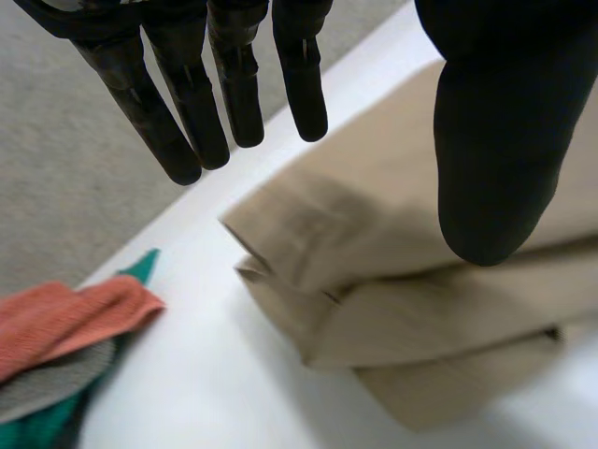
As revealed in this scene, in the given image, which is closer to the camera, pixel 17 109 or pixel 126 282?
pixel 126 282

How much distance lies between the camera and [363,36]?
770 millimetres

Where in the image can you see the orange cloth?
(57,318)

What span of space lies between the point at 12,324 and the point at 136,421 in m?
0.129

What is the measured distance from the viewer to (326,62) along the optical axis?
0.743 metres

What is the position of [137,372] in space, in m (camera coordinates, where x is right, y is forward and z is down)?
(-0.133, 0.299, 0.119)

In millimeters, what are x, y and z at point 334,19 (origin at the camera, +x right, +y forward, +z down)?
(70, 729, -417)

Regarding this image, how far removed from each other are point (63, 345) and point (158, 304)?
8.5 centimetres

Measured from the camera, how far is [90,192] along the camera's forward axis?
0.599 m

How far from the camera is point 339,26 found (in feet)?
2.424

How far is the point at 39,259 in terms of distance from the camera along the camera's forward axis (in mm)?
585

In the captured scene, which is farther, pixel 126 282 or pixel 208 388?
pixel 126 282

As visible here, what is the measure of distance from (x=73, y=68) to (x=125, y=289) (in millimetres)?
406

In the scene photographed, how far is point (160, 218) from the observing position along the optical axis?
2.021ft

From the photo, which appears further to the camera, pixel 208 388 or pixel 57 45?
pixel 57 45

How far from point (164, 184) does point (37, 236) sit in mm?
211

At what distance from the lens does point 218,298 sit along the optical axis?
0.322 meters

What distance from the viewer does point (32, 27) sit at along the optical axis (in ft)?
1.711
